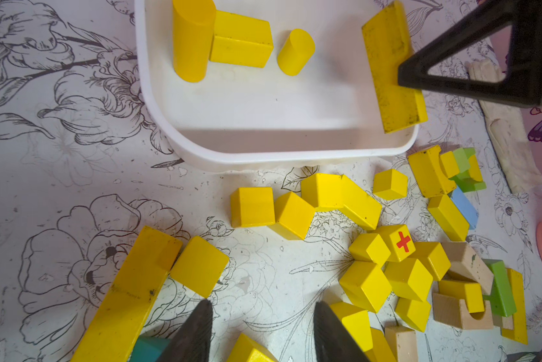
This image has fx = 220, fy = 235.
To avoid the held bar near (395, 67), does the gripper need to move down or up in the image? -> down
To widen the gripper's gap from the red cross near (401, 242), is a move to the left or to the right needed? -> left
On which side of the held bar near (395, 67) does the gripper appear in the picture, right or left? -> left
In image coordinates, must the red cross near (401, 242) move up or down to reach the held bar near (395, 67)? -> up
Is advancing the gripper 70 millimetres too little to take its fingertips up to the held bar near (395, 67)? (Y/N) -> Y
